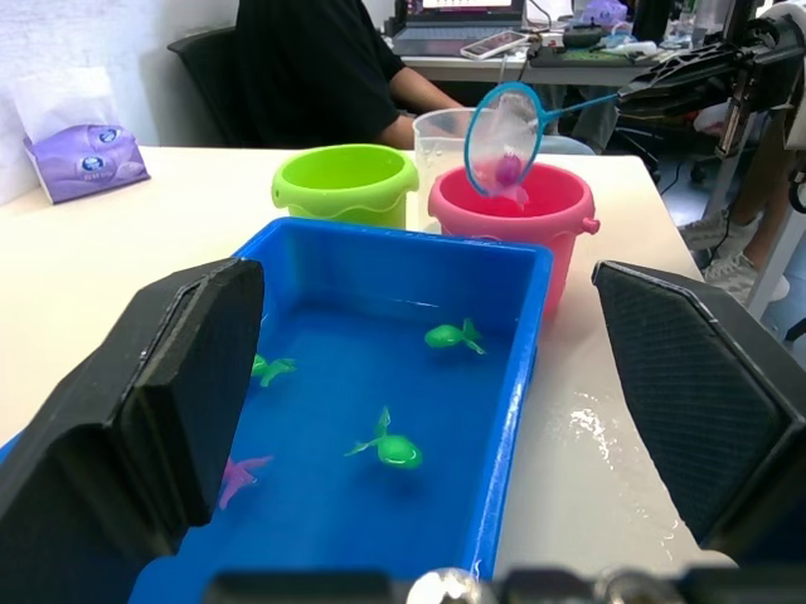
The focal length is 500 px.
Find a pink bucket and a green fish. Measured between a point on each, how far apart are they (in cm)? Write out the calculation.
Pink bucket: at (482, 217), depth: about 32.4 cm
Green fish: at (443, 336), depth: about 33.0 cm
Difference across the image: about 8.2 cm
Depth difference = 33.0 - 32.4 = 0.6 cm
Total distance = sqrt(difference across the image^2 + depth difference^2) = sqrt(8.2^2 + 0.6^2) = 8.2 cm
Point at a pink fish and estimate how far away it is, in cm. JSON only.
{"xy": [236, 478], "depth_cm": 25.7}
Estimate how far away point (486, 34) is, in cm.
135.4
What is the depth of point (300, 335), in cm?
35.9
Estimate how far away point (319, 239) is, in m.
0.35
